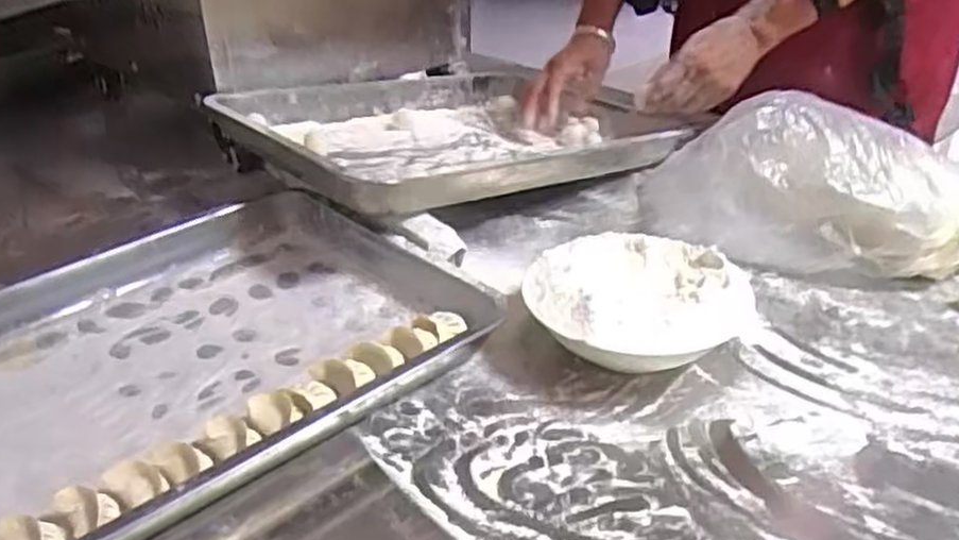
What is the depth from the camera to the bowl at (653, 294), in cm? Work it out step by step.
Edge pixels: (523, 299), (756, 299)
Real span across the line of sight ≈ 18.6 cm
Span in the image = 756 − 523 = 233 px
Focal length ≈ 800 px
Depth = focal length × real span / span in the image = 800 × 18.6 / 233 = 63.9 cm
